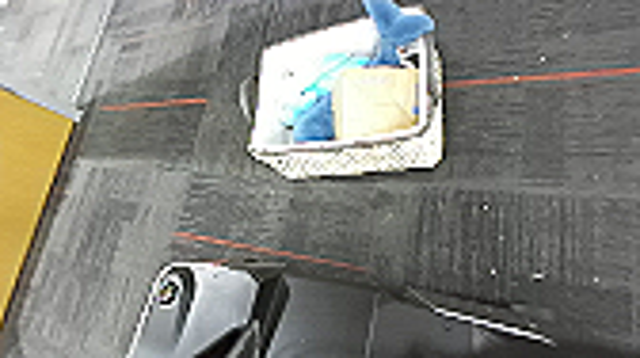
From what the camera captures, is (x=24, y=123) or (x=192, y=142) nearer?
(x=192, y=142)

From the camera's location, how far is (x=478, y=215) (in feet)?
2.181

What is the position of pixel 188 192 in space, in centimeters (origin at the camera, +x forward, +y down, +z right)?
(104.1, 3.2, -38.1)

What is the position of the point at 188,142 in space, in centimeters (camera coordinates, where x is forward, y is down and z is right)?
(110.4, -13.0, -40.5)

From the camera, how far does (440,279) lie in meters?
0.664

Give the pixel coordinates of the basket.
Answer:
(348, 100)

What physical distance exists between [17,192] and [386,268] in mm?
1437

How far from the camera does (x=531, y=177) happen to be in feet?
2.104

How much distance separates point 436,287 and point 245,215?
1.687ft

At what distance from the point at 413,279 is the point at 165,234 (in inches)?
29.44

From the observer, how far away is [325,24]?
0.986 meters

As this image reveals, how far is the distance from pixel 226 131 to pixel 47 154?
888 millimetres

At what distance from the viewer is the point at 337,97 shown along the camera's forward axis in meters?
0.684

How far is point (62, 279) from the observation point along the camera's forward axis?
119.1 cm

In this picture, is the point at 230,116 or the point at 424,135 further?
the point at 230,116

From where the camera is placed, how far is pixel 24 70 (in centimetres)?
187.9

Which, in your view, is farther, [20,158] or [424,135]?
[20,158]

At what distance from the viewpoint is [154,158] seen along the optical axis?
115.9 cm
